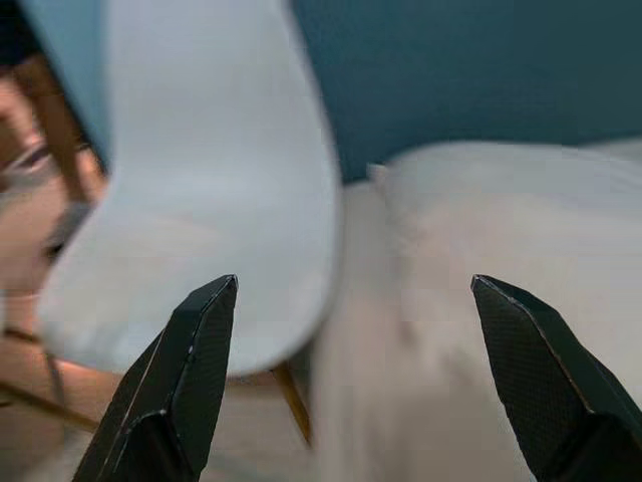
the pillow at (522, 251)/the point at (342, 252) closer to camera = The pillow at (522, 251).
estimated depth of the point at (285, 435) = 0.84m.
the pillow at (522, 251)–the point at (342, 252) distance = 0.37m.
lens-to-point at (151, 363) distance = 0.08m.
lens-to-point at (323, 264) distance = 0.58m.
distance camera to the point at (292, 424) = 0.85m.
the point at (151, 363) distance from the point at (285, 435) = 0.85m.
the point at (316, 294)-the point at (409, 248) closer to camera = The point at (409, 248).
